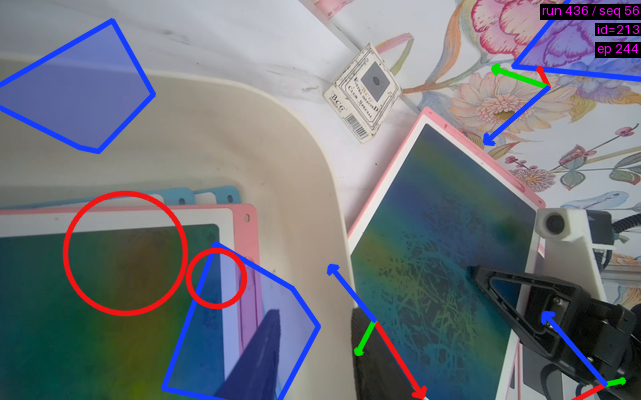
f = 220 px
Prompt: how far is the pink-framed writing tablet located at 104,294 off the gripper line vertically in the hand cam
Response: up by 0.2 cm

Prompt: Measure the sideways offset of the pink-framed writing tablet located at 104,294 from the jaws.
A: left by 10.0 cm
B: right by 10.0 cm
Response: A

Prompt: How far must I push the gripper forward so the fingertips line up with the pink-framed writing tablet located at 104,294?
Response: 1.2 cm

